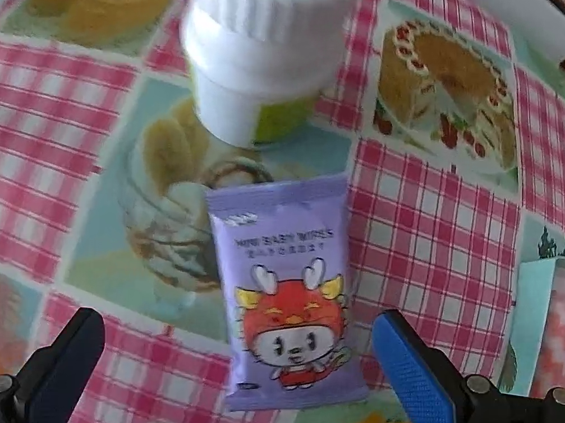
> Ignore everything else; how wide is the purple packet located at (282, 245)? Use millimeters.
Looks like 50 millimeters.
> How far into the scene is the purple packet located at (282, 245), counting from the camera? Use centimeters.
About 14 centimeters.
